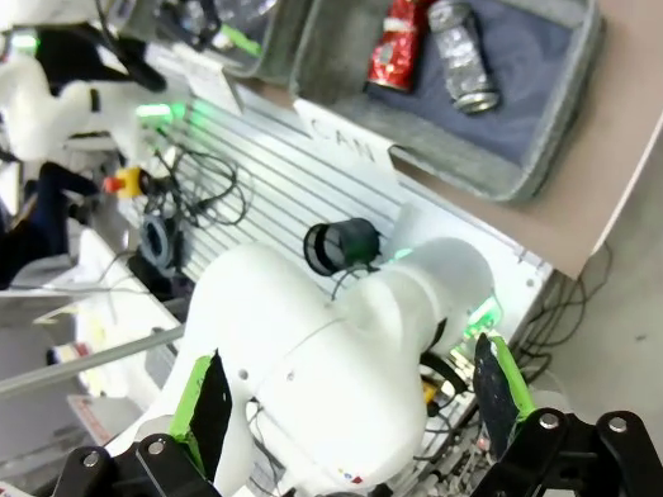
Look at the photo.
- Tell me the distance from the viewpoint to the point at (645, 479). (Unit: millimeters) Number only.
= 71
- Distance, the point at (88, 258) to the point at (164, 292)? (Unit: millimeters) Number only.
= 266
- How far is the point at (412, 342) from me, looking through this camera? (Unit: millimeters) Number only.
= 428
